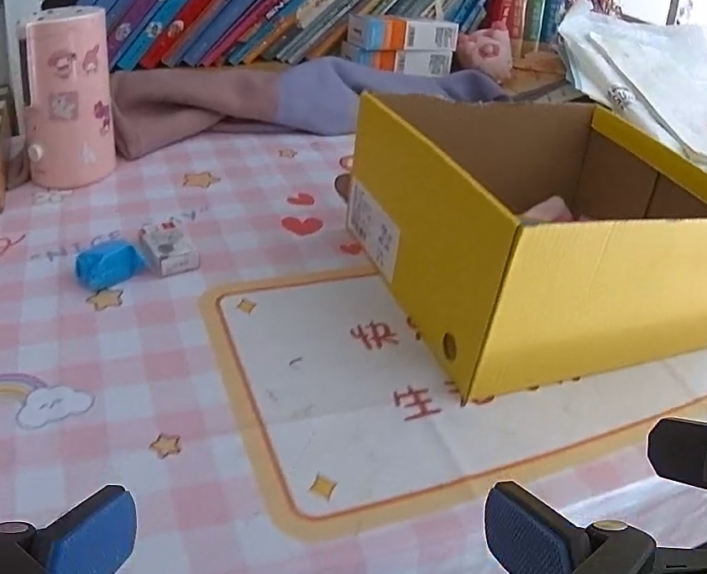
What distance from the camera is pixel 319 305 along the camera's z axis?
0.428 meters

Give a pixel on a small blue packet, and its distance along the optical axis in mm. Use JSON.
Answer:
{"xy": [107, 268], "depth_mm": 411}

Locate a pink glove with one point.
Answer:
(551, 208)

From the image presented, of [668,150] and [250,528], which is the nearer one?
[250,528]

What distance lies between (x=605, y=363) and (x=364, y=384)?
165mm

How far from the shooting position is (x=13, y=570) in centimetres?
7.3

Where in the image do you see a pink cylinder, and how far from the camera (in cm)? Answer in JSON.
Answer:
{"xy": [65, 99], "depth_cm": 49.6}

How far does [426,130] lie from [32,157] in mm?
354

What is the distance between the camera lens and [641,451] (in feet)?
1.127

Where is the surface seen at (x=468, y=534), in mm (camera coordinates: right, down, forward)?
(58, 120, 287)

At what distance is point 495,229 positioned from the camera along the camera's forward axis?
1.036ft

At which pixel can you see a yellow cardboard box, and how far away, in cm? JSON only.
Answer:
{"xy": [605, 300], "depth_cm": 35.4}

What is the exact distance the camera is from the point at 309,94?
69.0 cm

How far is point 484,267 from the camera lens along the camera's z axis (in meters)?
0.330

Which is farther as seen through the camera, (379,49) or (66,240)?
(379,49)

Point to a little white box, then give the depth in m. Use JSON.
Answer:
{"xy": [169, 252], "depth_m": 0.435}

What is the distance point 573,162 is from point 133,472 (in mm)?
467

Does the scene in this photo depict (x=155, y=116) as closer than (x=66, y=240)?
No

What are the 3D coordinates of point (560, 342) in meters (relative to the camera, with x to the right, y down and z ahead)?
(0.124, 0.032, 0.362)

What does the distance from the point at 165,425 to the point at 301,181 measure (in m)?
0.326

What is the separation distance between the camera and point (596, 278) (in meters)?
0.337

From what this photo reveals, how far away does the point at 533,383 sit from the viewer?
37.5 cm
